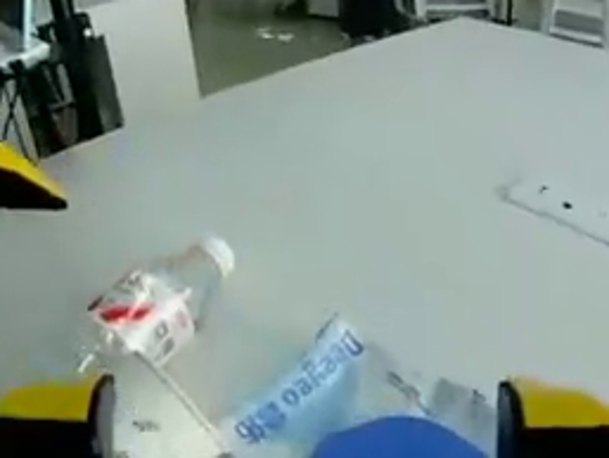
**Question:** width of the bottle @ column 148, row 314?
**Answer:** Approximately 5.6 cm.

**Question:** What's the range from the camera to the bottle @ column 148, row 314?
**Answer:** It's about 27.6 cm away.

